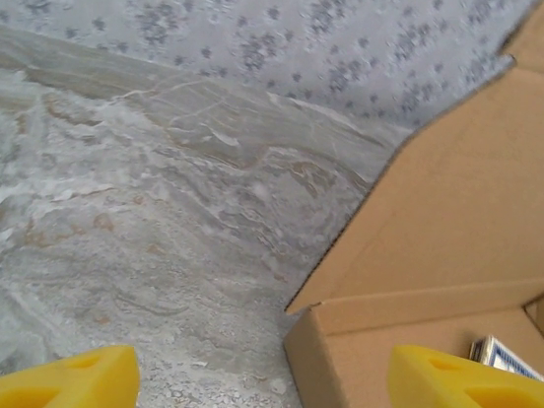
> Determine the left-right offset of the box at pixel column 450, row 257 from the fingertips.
Looks like 117 mm right.
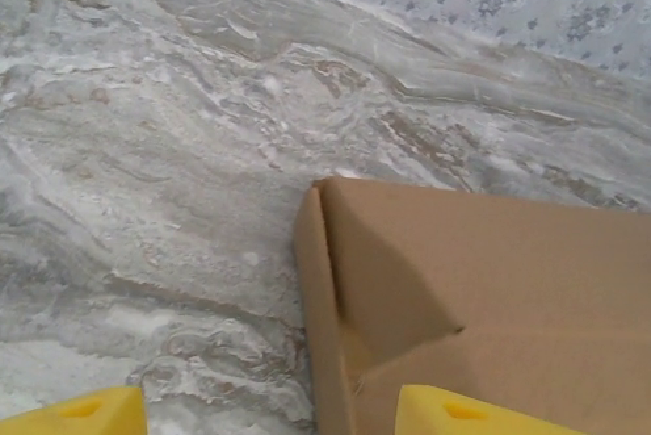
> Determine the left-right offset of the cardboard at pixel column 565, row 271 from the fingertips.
Looks like 152 mm right.
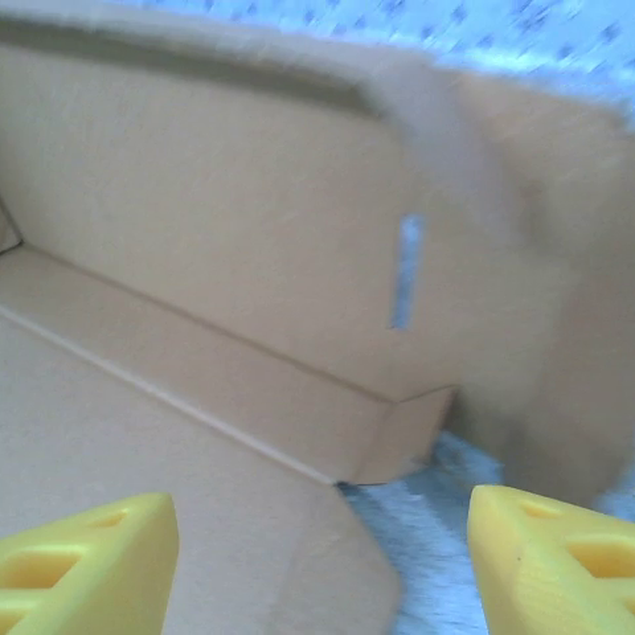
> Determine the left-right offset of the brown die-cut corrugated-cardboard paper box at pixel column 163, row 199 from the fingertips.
Looks like 72 mm left.
